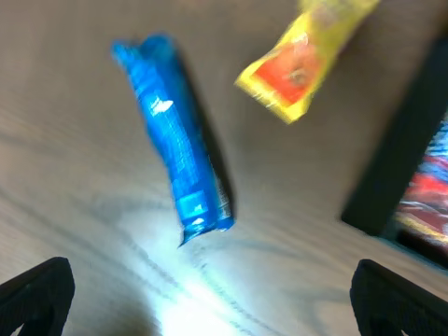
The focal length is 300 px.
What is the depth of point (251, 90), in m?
0.281
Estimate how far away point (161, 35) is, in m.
0.287
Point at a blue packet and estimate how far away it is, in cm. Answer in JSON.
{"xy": [147, 60], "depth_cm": 25.1}
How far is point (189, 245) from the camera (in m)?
0.286
